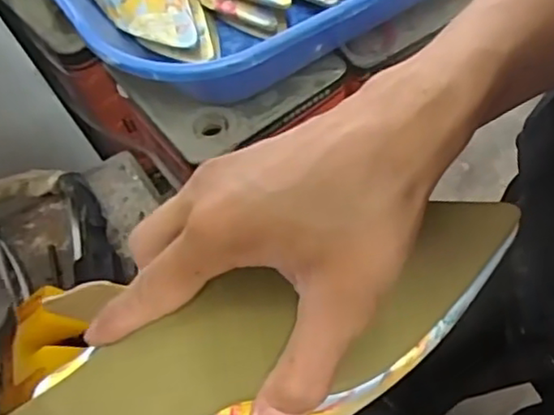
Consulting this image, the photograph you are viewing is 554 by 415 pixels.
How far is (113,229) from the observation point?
2.228 feet

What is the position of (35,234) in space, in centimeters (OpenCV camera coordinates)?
(-23.1, 2.4, 69.9)

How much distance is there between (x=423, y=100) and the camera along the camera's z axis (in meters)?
0.25

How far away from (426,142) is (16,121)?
63.8 centimetres

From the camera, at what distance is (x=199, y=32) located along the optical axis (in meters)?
0.75

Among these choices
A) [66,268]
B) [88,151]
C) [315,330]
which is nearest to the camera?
[315,330]

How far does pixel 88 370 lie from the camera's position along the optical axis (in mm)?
286

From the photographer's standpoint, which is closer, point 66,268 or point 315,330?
point 315,330

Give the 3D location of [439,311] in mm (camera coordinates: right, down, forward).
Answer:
(69, 44, 263)

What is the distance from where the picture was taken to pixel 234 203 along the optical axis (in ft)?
0.78

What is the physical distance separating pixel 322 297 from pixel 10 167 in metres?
0.66

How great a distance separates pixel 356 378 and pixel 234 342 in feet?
0.17

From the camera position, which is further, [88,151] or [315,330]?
[88,151]

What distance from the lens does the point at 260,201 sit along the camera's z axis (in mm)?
236

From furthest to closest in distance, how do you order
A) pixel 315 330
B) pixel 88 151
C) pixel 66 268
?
1. pixel 88 151
2. pixel 66 268
3. pixel 315 330

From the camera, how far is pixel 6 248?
697 millimetres

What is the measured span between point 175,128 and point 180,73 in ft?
0.62

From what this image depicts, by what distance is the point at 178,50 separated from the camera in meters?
0.73

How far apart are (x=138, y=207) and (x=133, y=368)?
1.415ft

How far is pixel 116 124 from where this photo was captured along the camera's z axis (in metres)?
0.99

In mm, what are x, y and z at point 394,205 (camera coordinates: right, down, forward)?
(45, -1, 237)
